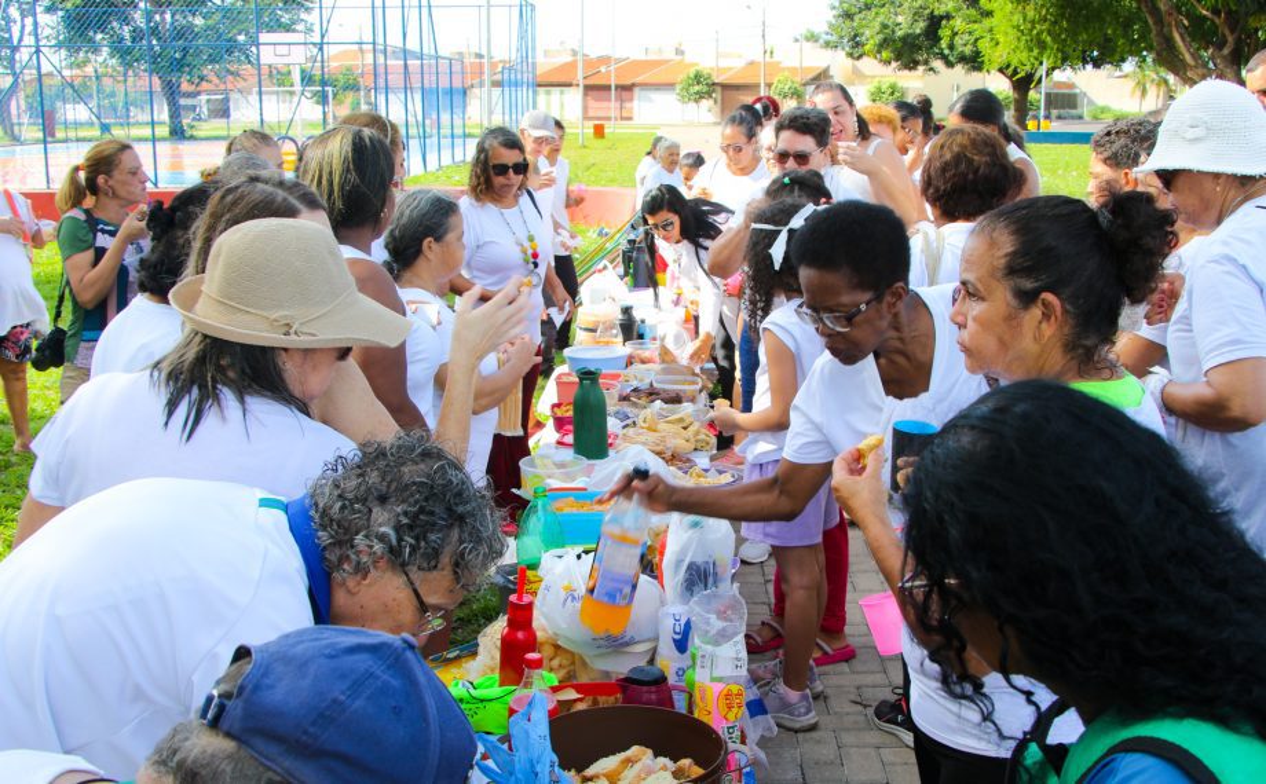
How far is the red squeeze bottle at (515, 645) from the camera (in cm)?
287.9
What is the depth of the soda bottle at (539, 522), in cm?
365.0
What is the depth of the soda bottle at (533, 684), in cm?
272.9
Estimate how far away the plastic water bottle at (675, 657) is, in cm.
295.5
